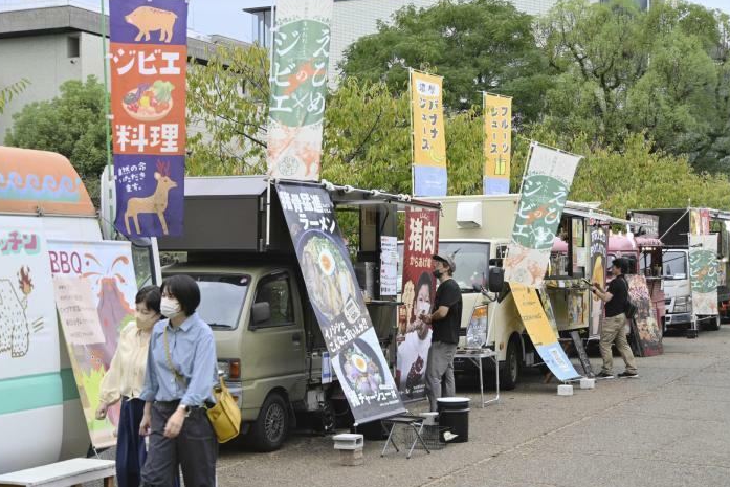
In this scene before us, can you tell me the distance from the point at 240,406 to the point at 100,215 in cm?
219

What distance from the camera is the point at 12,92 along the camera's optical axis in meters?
11.6

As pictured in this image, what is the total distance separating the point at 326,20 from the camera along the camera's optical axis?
11.7 metres

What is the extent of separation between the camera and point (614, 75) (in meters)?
44.5

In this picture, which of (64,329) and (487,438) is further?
(487,438)

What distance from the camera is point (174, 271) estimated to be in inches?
445

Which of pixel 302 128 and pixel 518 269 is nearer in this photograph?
pixel 302 128

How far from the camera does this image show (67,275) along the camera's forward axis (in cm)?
840

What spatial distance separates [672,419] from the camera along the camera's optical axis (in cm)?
1268

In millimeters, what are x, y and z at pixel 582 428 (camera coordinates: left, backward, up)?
(-2382, -12100, -2027)

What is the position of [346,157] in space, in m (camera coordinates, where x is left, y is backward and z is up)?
(0.32, -18.78, 1.46)

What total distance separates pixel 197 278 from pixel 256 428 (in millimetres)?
1672

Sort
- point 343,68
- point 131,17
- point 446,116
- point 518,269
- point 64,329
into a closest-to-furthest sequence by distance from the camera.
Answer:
1. point 64,329
2. point 131,17
3. point 518,269
4. point 446,116
5. point 343,68

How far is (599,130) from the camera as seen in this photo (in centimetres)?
4216

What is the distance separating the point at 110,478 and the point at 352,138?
38.3 feet

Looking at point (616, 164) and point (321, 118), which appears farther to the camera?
point (616, 164)

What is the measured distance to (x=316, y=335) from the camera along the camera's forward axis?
37.9 feet

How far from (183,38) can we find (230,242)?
2.01 meters

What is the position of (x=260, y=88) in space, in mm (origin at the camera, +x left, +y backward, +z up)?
(1774, -18728, 2625)

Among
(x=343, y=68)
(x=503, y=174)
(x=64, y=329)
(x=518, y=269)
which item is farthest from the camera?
(x=343, y=68)

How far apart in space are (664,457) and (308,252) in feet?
12.5

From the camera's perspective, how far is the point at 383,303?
1197 centimetres

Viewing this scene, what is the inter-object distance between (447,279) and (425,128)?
5.51 m
